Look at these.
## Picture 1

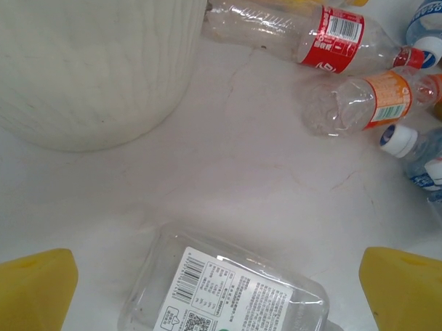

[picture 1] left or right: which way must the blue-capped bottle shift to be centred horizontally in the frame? left
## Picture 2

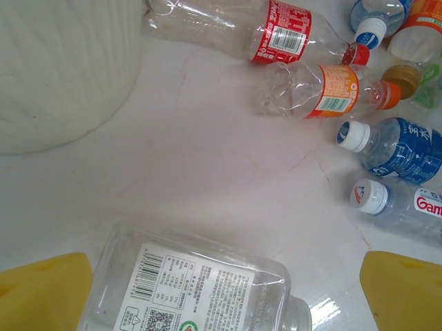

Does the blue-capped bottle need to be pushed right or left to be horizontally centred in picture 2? left
